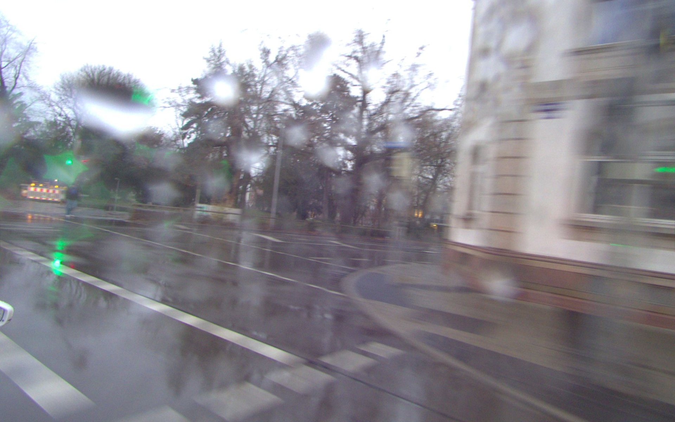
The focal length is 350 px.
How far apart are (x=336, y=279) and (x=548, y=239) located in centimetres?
502

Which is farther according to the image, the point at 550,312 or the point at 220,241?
the point at 220,241

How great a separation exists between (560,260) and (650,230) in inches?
64.0

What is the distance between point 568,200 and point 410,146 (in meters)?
3.68

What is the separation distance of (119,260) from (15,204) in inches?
1170

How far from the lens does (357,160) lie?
3175 cm

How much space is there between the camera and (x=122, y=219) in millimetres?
18999

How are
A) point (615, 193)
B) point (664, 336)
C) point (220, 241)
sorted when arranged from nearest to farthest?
point (664, 336) < point (615, 193) < point (220, 241)

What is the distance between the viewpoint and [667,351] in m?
6.61

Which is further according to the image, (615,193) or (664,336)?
(615,193)

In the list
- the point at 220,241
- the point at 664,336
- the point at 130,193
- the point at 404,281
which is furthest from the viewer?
the point at 130,193

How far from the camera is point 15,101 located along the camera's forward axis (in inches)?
1386

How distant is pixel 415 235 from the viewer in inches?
1299

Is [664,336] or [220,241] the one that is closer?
[664,336]

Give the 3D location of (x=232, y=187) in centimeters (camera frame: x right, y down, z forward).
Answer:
(-1009, -297, 3279)

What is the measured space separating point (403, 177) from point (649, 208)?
500 cm

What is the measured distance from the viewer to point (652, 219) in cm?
701

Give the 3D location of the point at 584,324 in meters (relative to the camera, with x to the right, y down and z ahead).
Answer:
(4.70, 1.91, 6.66)

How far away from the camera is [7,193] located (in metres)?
27.1

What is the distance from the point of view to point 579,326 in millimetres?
6347

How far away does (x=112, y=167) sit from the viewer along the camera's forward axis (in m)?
53.2

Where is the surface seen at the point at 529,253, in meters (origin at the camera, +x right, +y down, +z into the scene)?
(4.36, 0.73, 7.95)

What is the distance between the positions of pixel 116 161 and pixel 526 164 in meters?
61.5
